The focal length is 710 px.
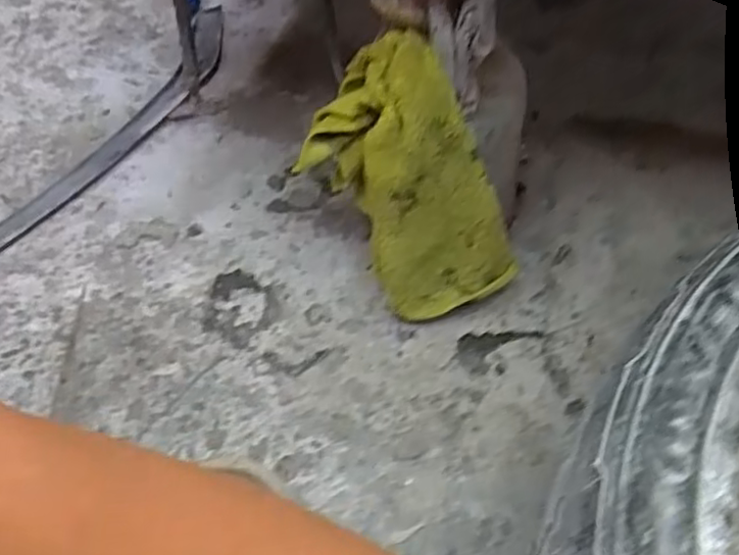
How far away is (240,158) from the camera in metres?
0.846

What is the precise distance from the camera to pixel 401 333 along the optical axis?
686 millimetres

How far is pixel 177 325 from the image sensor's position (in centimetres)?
70.3

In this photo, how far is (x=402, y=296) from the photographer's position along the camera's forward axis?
65.7cm

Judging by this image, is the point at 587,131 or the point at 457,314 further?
the point at 587,131

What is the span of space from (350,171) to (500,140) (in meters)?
0.130

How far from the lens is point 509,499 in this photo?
583 mm

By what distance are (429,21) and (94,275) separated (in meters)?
0.443

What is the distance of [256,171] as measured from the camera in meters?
0.828

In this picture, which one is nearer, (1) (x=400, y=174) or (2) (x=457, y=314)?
(1) (x=400, y=174)

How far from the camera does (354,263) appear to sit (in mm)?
737

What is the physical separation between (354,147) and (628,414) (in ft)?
1.105

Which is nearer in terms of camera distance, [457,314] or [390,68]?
[390,68]

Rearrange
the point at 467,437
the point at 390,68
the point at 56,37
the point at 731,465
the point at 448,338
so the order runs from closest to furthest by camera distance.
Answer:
the point at 731,465
the point at 390,68
the point at 467,437
the point at 448,338
the point at 56,37

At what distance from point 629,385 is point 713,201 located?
468mm

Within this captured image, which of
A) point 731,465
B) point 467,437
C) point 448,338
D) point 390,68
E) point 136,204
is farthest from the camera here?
point 136,204

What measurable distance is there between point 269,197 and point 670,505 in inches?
22.90

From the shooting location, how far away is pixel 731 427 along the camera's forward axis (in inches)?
13.78

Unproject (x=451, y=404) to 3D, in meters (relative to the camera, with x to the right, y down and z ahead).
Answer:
(0.074, 0.115, 0.640)

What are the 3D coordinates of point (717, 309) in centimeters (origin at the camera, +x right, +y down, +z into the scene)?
(18.7, 1.7, 38.1)

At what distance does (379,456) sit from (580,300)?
0.842ft

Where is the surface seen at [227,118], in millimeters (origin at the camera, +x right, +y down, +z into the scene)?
(-182, -203, 904)

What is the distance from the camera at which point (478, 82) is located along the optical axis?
0.569 meters
